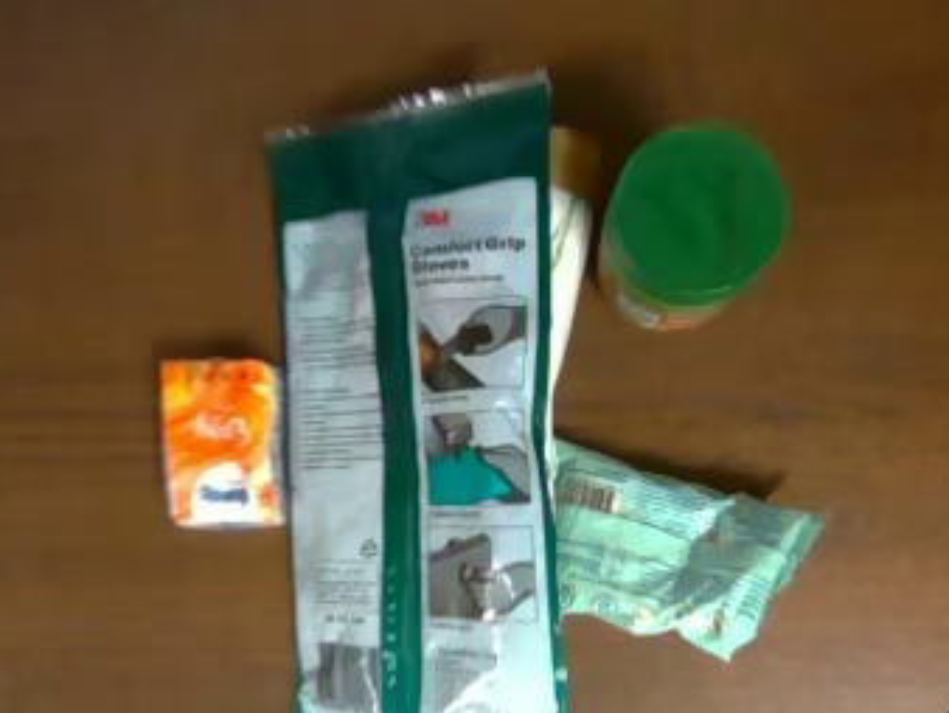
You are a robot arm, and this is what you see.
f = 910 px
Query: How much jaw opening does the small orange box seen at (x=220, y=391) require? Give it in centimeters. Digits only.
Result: 5
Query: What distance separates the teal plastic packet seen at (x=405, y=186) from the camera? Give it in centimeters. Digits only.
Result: 40
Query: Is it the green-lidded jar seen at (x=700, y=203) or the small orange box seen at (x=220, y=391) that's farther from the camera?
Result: small orange box
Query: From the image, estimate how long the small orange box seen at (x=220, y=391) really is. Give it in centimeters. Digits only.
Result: 8
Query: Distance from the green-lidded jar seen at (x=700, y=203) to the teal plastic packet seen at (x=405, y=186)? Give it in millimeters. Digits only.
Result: 129
